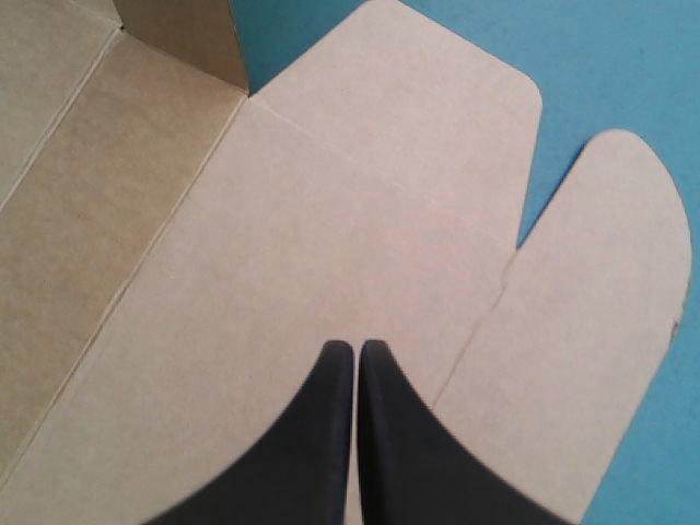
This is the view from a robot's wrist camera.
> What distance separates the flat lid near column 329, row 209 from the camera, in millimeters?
321 mm
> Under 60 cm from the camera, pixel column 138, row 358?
yes
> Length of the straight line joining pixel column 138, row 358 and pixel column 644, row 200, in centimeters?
30.8 cm
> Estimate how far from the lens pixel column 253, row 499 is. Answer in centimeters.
6.4 cm
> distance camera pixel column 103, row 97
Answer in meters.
0.326 m
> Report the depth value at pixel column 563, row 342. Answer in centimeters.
31.3 cm
